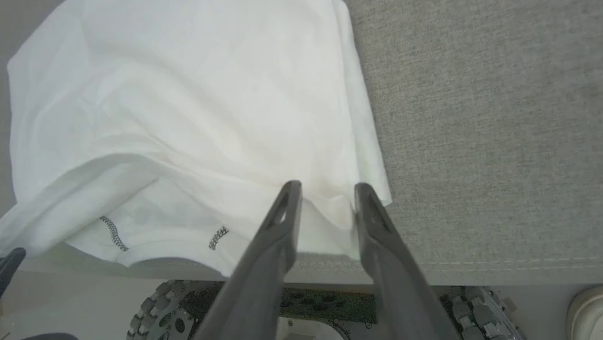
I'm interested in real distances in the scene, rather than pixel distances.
Euclidean pixel (52,157)–pixel (251,91): 185 millimetres
pixel (496,130) camera distance: 130 millimetres
pixel (410,85) / pixel (496,130) distance: 47 millimetres
